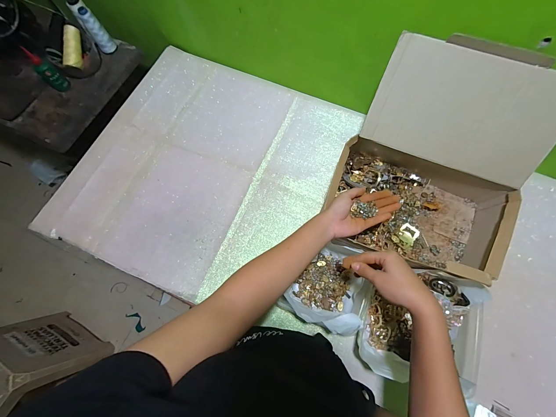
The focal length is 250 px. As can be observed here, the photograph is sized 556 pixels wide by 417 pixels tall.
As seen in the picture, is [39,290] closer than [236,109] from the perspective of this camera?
No

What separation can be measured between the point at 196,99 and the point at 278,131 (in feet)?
0.840

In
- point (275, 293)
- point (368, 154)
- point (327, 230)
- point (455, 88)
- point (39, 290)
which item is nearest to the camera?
point (275, 293)

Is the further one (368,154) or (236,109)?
(236,109)

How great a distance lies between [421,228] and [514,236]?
0.219 m

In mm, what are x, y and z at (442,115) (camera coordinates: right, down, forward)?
(323, -182, 486)

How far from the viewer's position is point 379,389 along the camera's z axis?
0.469m

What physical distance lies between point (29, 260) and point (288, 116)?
60.49 inches

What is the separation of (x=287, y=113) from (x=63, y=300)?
1537mm

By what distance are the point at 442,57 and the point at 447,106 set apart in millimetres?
87

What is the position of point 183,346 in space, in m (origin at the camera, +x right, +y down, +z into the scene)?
(-0.092, 0.135, 0.242)

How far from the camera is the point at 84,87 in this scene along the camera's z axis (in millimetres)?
726

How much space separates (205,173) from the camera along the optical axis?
2.048ft

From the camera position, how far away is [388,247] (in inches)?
19.66

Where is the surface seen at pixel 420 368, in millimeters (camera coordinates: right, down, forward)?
(175, 197, 305)

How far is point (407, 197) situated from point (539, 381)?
0.414 metres

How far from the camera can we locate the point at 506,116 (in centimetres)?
44.8

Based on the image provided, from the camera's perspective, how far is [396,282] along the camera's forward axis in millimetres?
334

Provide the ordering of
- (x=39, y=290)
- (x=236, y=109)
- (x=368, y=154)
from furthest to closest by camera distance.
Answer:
(x=39, y=290) → (x=236, y=109) → (x=368, y=154)

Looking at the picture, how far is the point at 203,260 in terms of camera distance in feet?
1.827

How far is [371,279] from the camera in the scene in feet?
1.180

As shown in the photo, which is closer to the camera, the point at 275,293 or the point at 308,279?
the point at 275,293

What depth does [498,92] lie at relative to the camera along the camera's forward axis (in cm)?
44.2
